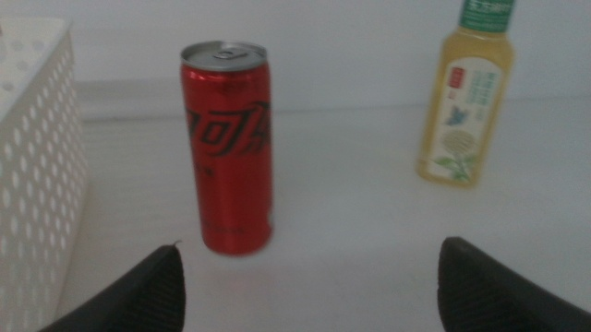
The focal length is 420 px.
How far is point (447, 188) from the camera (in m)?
0.415
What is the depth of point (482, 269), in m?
0.095
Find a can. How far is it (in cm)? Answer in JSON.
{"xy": [229, 148], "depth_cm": 25.9}
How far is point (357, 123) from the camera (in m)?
0.526
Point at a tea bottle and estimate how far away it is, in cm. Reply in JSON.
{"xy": [466, 100], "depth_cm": 36.9}
